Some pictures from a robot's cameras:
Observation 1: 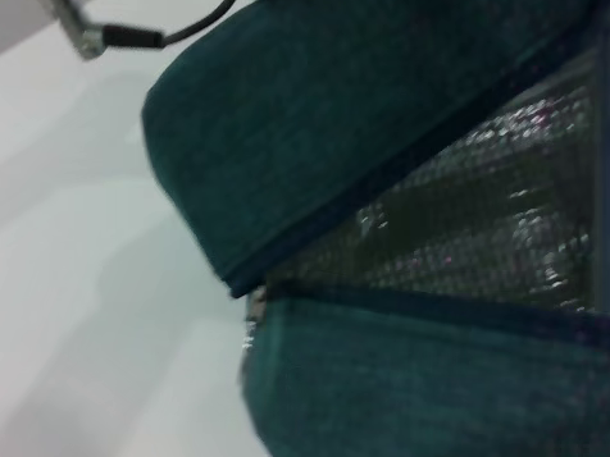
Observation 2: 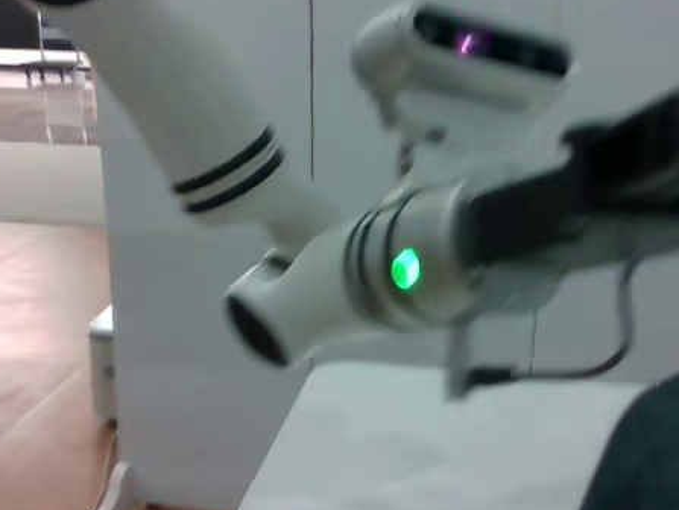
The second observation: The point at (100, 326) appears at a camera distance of 2.385 m.
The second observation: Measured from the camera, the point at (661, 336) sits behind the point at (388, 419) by 0.738 m.
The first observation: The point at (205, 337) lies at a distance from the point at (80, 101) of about 0.254 m.
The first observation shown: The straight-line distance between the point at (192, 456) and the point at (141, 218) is 0.166 m.
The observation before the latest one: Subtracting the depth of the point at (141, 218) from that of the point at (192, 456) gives -0.115 m.
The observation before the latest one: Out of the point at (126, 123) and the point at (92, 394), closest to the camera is the point at (92, 394).
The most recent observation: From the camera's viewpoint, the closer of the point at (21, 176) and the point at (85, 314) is the point at (85, 314).
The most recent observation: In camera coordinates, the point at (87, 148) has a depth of 5.717 m.
